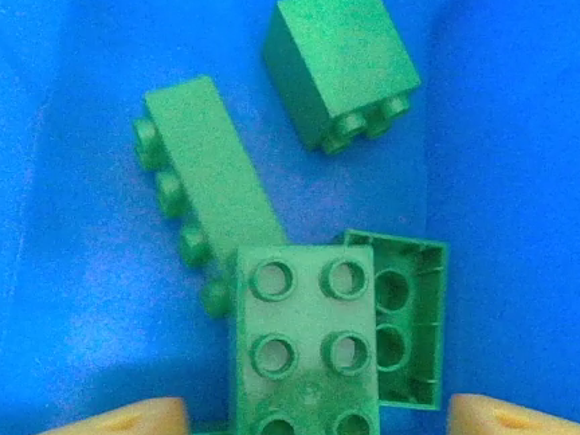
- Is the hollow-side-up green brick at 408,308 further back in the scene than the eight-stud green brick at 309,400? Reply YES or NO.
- YES
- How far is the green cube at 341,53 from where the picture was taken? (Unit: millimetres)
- 151 mm
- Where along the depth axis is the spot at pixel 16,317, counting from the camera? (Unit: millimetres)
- 151 mm
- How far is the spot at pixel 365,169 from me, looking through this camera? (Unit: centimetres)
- 17.9 cm
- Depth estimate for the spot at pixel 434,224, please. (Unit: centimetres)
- 17.0 cm
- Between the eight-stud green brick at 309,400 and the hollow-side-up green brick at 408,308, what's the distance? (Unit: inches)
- 1.9 in
